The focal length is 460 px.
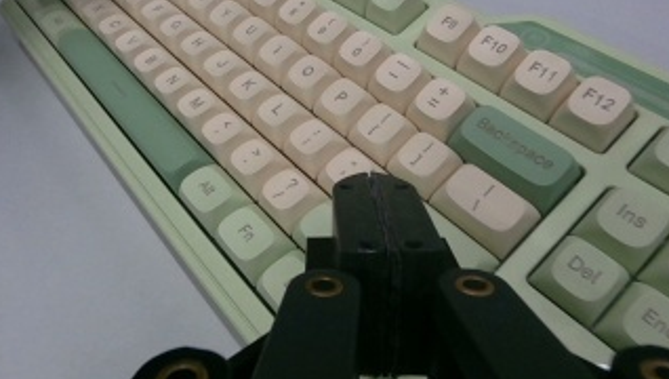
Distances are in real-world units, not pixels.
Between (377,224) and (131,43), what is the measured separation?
171 mm

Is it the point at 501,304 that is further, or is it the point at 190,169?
the point at 190,169

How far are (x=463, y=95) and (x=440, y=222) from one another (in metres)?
0.043

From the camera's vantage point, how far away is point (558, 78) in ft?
0.463

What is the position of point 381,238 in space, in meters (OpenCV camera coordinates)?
(0.008, 0.008, 0.077)

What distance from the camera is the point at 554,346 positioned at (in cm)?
5.5

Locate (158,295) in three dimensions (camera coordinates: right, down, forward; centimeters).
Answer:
(-6.4, 3.9, 16.6)

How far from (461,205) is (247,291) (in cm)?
6.8

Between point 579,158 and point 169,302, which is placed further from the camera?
point 169,302

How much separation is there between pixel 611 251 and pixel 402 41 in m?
0.103

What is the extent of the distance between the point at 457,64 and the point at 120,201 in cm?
14.6

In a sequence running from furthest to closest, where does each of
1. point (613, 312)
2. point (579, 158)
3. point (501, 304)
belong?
point (579, 158) → point (613, 312) → point (501, 304)

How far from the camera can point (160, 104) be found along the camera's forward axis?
7.30 inches

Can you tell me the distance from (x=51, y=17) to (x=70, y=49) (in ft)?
0.102

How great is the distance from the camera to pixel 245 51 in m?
0.187

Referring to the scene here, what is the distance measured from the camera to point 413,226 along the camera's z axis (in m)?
0.080

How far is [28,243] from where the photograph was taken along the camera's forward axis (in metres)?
0.189

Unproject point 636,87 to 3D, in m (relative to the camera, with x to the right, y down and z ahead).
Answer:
(0.096, -0.033, 0.145)

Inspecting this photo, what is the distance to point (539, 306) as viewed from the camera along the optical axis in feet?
0.396

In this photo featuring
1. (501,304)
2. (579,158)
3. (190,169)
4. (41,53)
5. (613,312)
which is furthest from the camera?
(41,53)

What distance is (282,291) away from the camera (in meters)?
0.131

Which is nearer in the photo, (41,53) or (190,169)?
(190,169)

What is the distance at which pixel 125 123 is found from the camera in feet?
0.586
